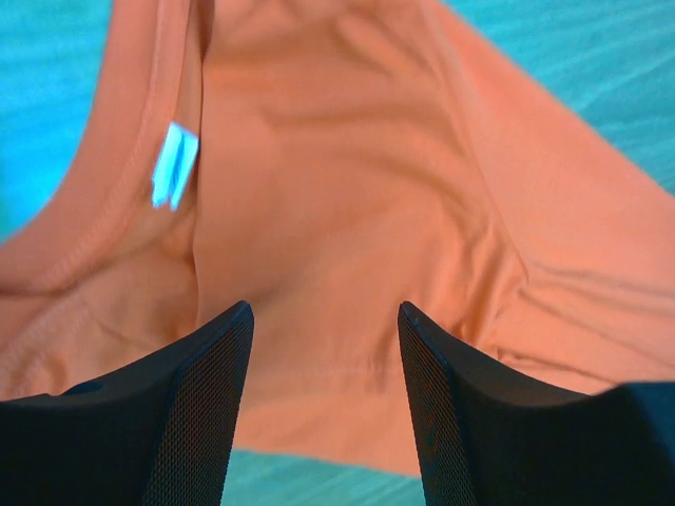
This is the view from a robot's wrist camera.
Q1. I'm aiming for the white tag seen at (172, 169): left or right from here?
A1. Left.

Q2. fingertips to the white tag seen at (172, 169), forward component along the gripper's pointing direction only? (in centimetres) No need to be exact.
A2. 6 centimetres.

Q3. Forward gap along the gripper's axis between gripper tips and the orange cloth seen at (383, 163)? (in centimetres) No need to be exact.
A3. 8 centimetres.

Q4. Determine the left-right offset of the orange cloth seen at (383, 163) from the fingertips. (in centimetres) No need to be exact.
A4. Right by 3 centimetres.

